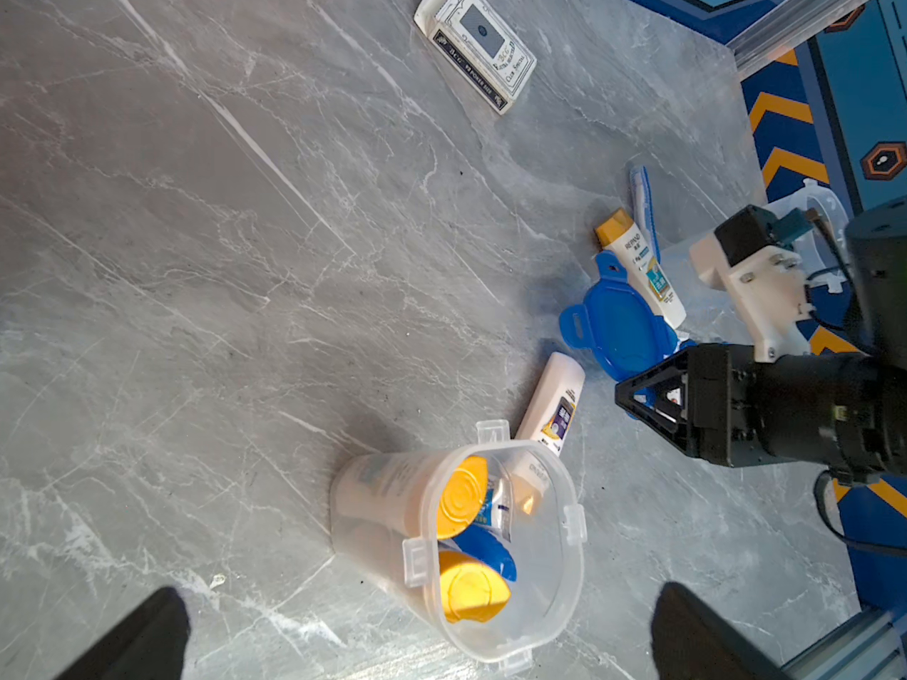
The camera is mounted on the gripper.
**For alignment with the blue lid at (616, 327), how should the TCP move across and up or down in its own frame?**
Go 16.2 cm right and 8.4 cm down.

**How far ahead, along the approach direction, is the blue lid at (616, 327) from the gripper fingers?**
29.9 cm ahead.

